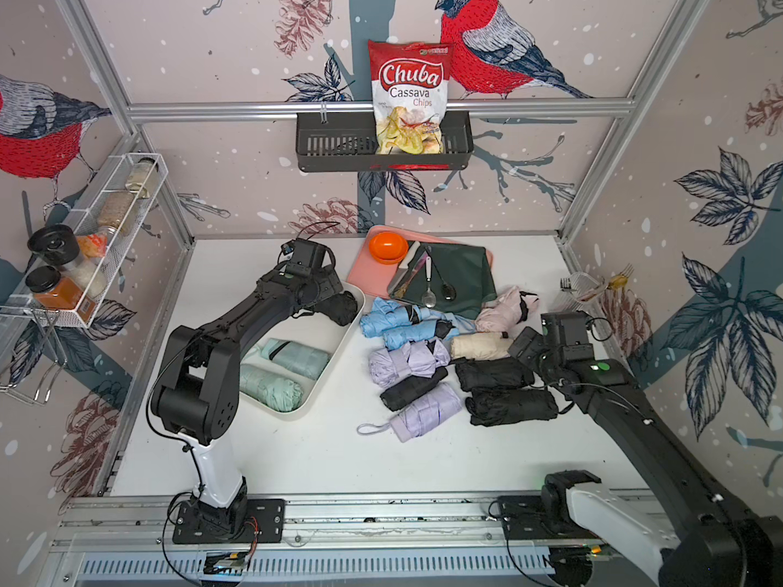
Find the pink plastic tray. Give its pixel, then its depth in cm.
(375, 230), 123.8 cm
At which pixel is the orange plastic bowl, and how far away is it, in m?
(386, 248), 1.145 m
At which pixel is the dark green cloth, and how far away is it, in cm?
(458, 278), 110.5 cm
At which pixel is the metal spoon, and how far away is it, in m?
(428, 298), 1.078 m
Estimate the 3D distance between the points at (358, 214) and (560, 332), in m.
0.73
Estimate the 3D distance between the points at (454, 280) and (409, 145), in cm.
41.2
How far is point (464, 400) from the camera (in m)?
0.89
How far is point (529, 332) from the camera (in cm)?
77.9
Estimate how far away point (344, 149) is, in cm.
107.5
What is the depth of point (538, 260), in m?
1.18
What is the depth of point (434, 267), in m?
1.14
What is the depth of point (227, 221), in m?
1.24
